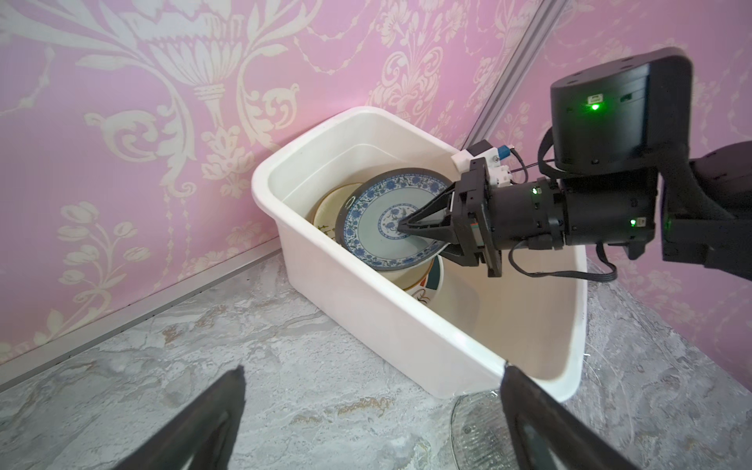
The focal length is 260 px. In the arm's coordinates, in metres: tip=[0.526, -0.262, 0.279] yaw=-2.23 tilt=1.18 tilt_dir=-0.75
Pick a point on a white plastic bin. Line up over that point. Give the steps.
White plastic bin: pixel (385, 325)
Where the gripper would land: (320, 442)
Error right in the image ≈ 0.050 m
Error up in the image ≈ 0.086 m
Image right, in the arm's axes = (cos(yaw), sin(yaw)) = (cos(-2.23), sin(-2.23)) = (-0.612, -0.790)
Image up, in the arm's axes = (-sin(yaw), cos(yaw)) = (0.790, -0.612)
Move = error right · image right + error up · image up = 0.050 · (-0.612, -0.790) + 0.086 · (0.790, -0.612) = (0.037, -0.092) m
Target = tip + move = (0.526, -0.262) + (0.037, -0.092) = (0.563, -0.354) m
Length of the move = √(0.037² + (-0.092)²) = 0.099 m
Lined up before moving (within 0.02 m)? 0.099 ≥ 0.02, so no
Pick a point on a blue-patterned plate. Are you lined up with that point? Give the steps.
Blue-patterned plate: pixel (378, 227)
Where the gripper would land: (320, 442)
Error right in the image ≈ 0.041 m
Error up in the image ≈ 0.196 m
Image right, in the arm's axes = (cos(yaw), sin(yaw)) = (cos(-2.23), sin(-2.23)) = (-0.612, -0.790)
Image up, in the arm's axes = (-sin(yaw), cos(yaw)) = (0.790, -0.612)
Move = error right · image right + error up · image up = 0.041 · (-0.612, -0.790) + 0.196 · (0.790, -0.612) = (0.130, -0.152) m
Target = tip + move = (0.526, -0.262) + (0.130, -0.152) = (0.656, -0.414) m
Length of the move = √(0.130² + (-0.152)²) = 0.200 m
Lined up (within 0.02 m)? 0.200 ≥ 0.02, so no
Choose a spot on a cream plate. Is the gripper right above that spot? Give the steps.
Cream plate: pixel (331, 203)
Where the gripper would land: (320, 442)
Error right in the image ≈ -0.020 m, after correcting for the viewing angle (in raw pixels, the point is right of the landing spot)
Error up in the image ≈ 0.261 m
Image right, in the arm's axes = (cos(yaw), sin(yaw)) = (cos(-2.23), sin(-2.23)) = (-0.612, -0.790)
Image up, in the arm's axes = (-sin(yaw), cos(yaw)) = (0.790, -0.612)
Move = error right · image right + error up · image up = -0.020 · (-0.612, -0.790) + 0.261 · (0.790, -0.612) = (0.218, -0.144) m
Target = tip + move = (0.526, -0.262) + (0.218, -0.144) = (0.744, -0.406) m
Length of the move = √(0.218² + (-0.144)²) = 0.261 m
Lined up (within 0.02 m)? 0.261 ≥ 0.02, so no
